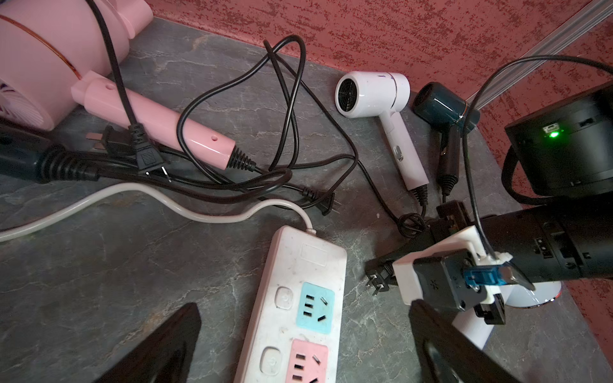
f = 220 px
1. To reach the pink blow dryer located at x=54, y=59, does the white blow dryer located at x=371, y=93 need to go left or right, judging by the image?
left
2. Depth from the camera, the white blow dryer located at x=371, y=93 as reference: is the pink blow dryer located at x=54, y=59 farther or closer?
closer
3. From the camera's viewpoint, does the white blow dryer located at x=371, y=93 sit closer or farther than the power strip?
farther
4. Which side of the power strip are the gripper jaws on in the image, right or left?
right
5. vertically in the picture, does the power strip go down or up to reach the pink blow dryer located at x=54, y=59?
up
